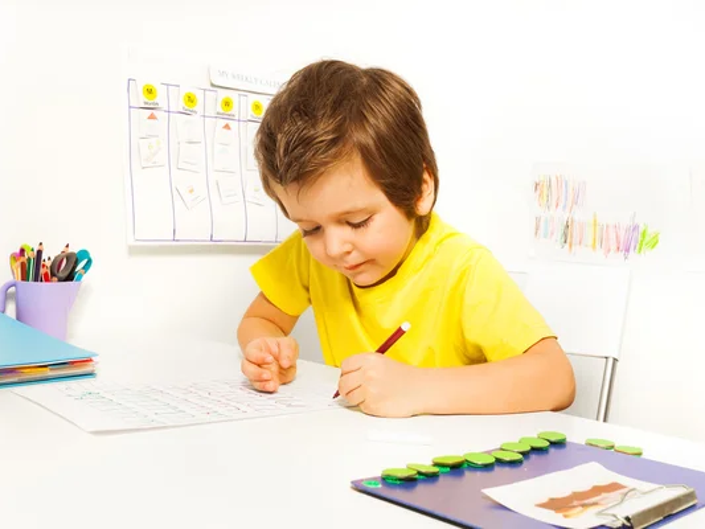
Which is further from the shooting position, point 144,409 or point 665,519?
point 144,409

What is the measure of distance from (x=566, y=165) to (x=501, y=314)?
0.73 meters

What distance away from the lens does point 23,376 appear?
942 mm

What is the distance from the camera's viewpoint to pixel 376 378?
85 centimetres

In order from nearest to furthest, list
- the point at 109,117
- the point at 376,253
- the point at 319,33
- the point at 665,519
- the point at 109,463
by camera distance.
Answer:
the point at 665,519 < the point at 109,463 < the point at 376,253 < the point at 109,117 < the point at 319,33

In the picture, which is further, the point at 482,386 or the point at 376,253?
the point at 376,253

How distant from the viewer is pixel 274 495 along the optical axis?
0.57 meters

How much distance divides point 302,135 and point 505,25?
1031 millimetres

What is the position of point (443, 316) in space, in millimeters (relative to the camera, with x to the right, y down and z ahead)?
(134, 76, 1153)

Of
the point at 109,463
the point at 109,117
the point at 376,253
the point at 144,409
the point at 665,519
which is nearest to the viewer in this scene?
the point at 665,519

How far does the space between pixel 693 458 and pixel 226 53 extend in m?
1.11

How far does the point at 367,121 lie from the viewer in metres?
1.04

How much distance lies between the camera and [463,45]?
188 centimetres

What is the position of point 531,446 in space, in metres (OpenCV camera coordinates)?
(0.16, 0.16, 0.70)

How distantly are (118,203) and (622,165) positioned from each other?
3.21ft

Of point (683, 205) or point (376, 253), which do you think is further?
point (683, 205)

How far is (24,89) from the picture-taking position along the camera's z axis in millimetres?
1267

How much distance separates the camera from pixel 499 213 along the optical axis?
1814mm

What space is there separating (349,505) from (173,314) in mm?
978

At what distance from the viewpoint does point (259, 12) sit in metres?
1.54

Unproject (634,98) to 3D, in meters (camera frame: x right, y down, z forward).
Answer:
(0.56, -0.33, 1.56)

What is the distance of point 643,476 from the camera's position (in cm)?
63

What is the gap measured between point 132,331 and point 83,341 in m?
0.14
